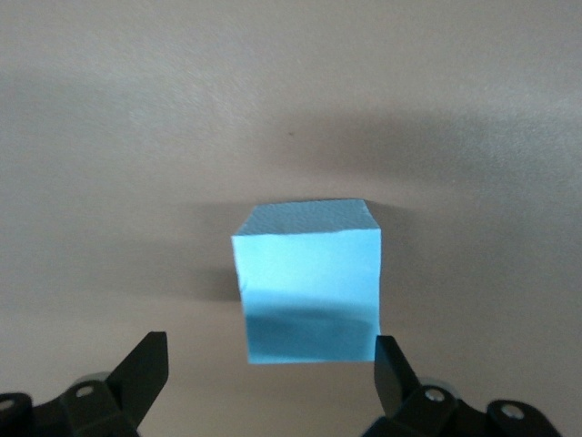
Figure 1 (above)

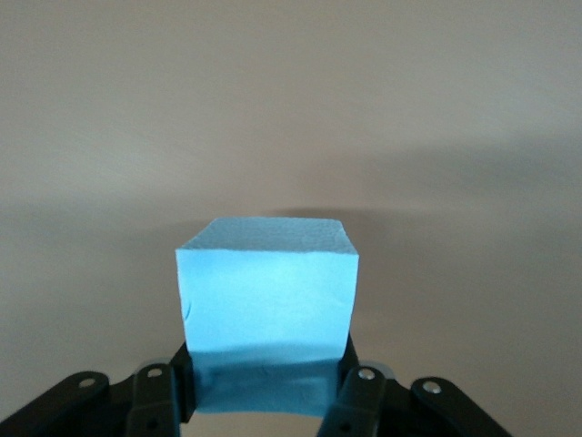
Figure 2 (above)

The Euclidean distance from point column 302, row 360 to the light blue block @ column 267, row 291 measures 3.0 centimetres.
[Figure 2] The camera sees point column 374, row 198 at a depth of 21.3 centimetres.
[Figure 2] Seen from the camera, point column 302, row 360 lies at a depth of 12.6 centimetres.
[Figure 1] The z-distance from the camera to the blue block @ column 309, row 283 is 14.0 centimetres.
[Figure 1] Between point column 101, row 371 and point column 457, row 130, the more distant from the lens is point column 101, row 371.
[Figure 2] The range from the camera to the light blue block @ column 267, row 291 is 11.9 centimetres.
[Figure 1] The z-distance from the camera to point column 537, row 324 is 20.2 centimetres.
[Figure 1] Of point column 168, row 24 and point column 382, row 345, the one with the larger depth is point column 168, row 24.
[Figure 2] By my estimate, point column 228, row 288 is 11.8 centimetres from the camera.
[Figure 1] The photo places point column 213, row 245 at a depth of 20.0 centimetres.
